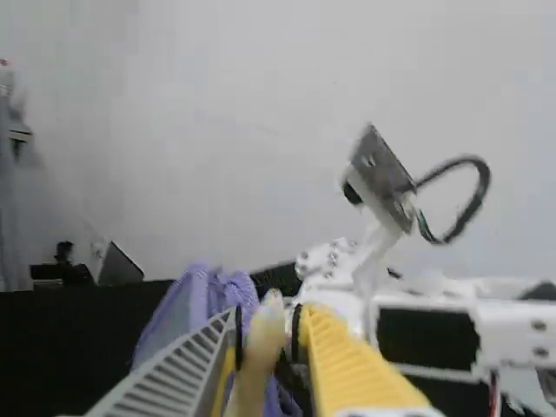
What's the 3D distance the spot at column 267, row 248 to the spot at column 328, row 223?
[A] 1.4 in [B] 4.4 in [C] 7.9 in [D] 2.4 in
C

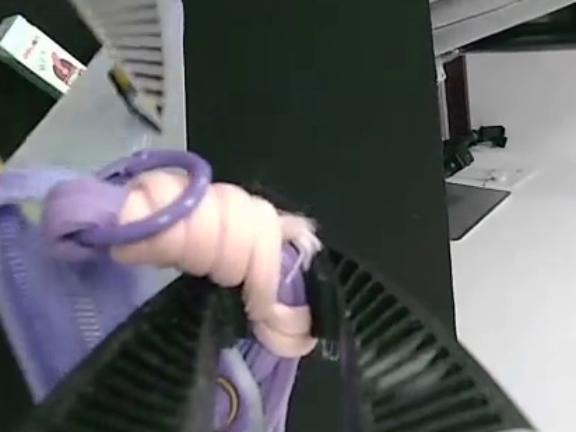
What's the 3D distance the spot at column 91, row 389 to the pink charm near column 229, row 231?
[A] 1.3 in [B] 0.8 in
A

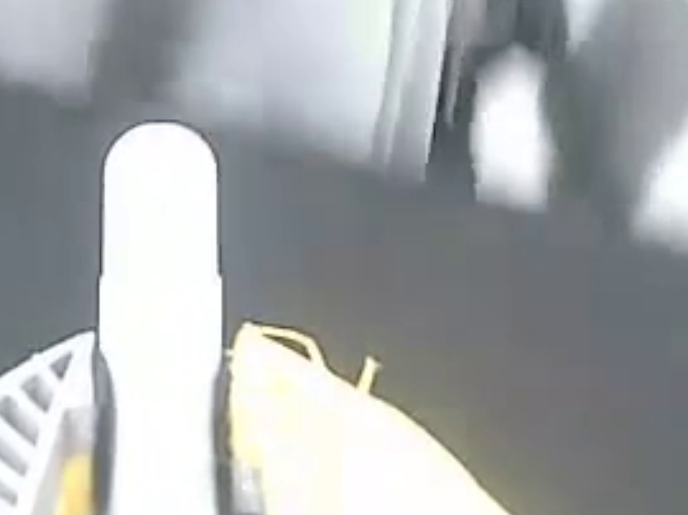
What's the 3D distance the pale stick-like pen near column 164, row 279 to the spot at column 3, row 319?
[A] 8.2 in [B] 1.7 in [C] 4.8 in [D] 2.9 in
A

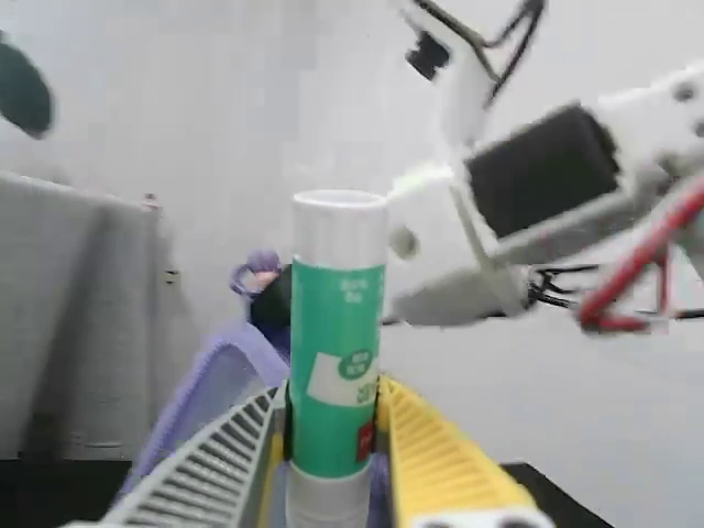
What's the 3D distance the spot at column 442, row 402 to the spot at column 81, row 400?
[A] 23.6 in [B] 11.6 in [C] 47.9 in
A

